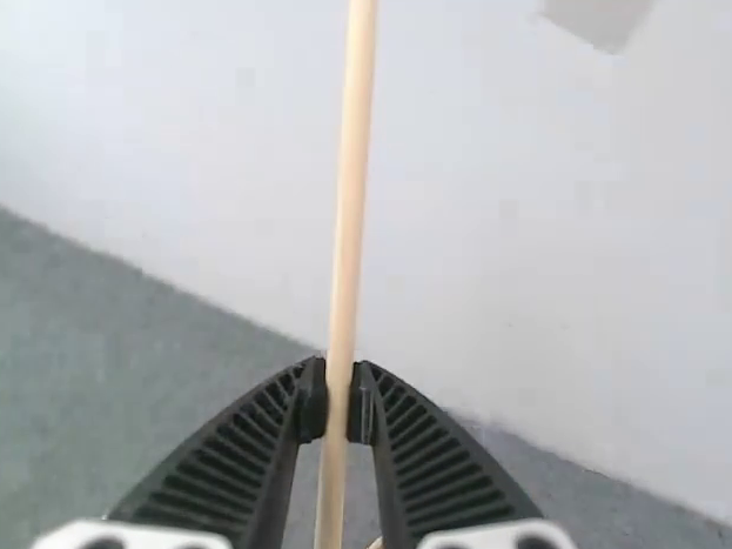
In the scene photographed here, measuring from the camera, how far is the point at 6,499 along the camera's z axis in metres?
0.36

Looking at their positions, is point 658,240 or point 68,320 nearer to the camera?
point 658,240

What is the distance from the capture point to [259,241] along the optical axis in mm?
483

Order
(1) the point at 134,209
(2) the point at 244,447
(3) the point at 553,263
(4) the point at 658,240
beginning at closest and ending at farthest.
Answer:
1. (2) the point at 244,447
2. (4) the point at 658,240
3. (3) the point at 553,263
4. (1) the point at 134,209

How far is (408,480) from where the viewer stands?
9.0 centimetres

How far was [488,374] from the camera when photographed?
1.616ft

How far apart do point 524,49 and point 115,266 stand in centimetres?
42.0

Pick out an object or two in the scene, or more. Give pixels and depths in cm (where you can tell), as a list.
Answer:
- grey worktop [86,334]: 46.5 cm
- held chopstick [353,171]
- white wall [556,228]: 39.0 cm

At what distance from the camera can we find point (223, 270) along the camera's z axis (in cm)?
51.6

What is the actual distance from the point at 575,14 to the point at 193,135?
0.975 feet

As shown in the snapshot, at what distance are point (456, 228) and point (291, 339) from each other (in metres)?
0.21

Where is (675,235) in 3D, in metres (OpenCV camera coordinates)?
(0.216, -0.027, 0.367)

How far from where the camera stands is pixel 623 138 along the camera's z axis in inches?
13.39

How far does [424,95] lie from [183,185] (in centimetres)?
23.2

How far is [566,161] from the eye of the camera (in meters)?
0.36

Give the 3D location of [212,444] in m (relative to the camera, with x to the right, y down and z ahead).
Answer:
(-0.027, 0.030, 0.095)

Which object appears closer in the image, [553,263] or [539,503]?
[553,263]

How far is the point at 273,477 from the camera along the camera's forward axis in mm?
90
